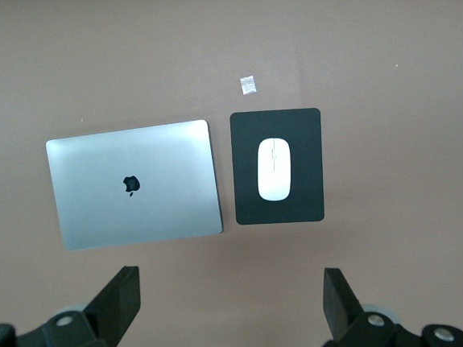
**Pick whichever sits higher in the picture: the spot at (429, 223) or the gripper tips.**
In the picture, the spot at (429, 223) appears higher than the gripper tips.

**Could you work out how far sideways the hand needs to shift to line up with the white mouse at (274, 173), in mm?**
I need to move sideways to line up with the white mouse at (274, 173), and the move is 48 mm to the right.

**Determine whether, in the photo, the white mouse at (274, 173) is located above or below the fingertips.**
In the photo, the white mouse at (274, 173) is above the fingertips.

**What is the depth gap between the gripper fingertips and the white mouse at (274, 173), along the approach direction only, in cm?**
Only counting the approach direction, the white mouse at (274, 173) is forward of the fingertip plane by 38.8 cm.

